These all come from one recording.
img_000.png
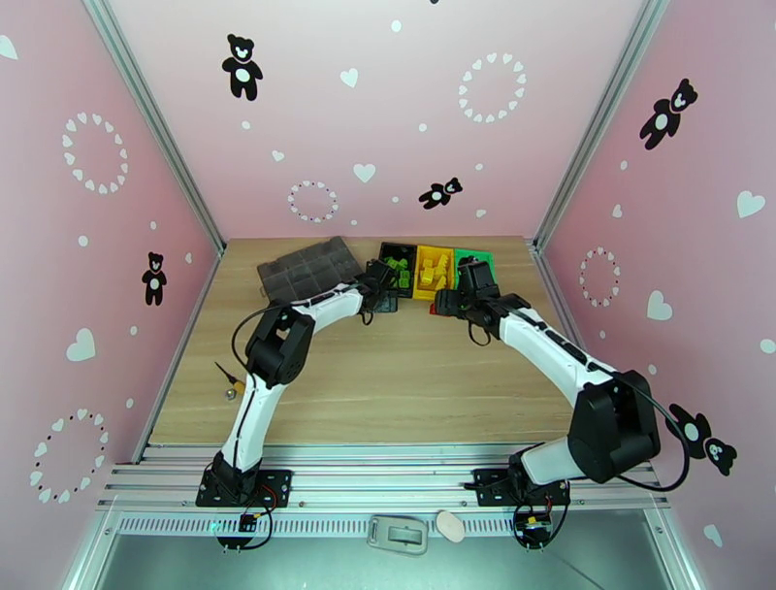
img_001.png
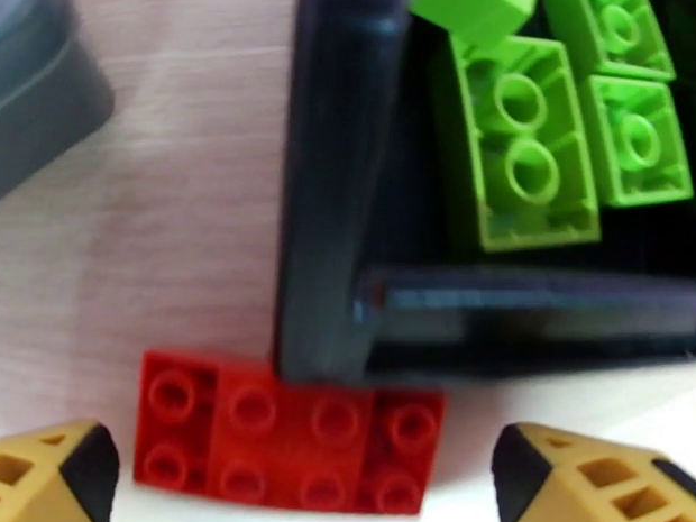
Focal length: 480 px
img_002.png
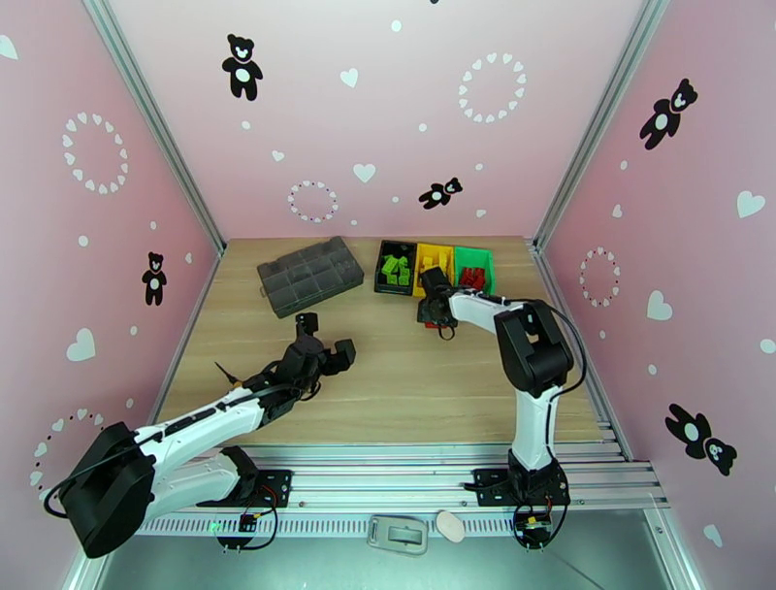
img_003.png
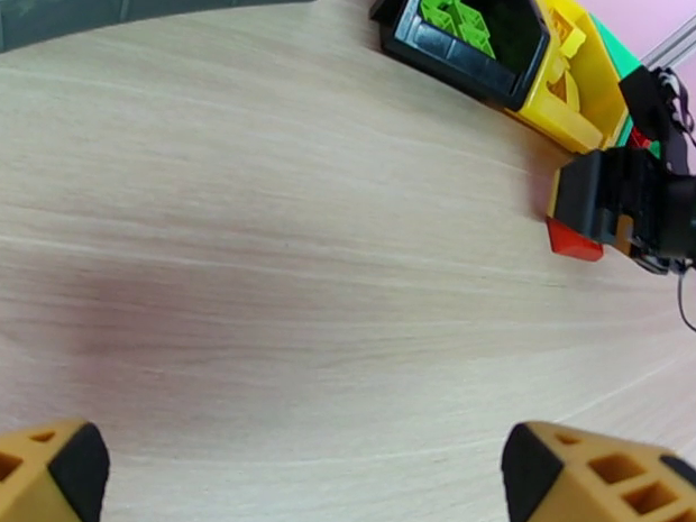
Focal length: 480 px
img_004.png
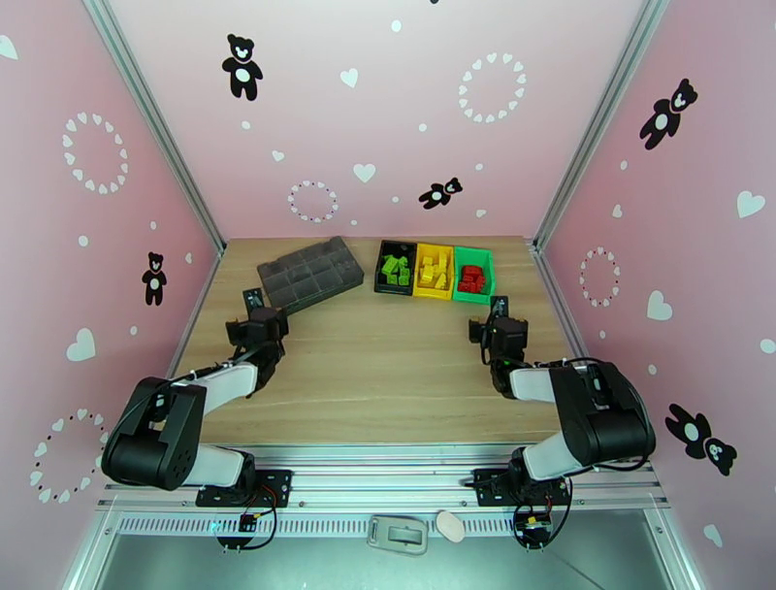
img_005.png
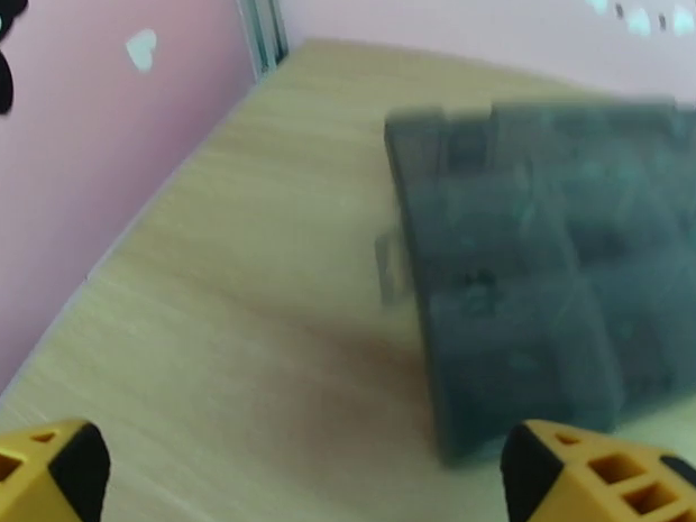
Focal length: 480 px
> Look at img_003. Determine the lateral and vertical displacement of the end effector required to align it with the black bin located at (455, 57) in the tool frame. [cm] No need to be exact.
right 10 cm, up 5 cm
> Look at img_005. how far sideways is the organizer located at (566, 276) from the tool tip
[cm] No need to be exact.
right 12 cm
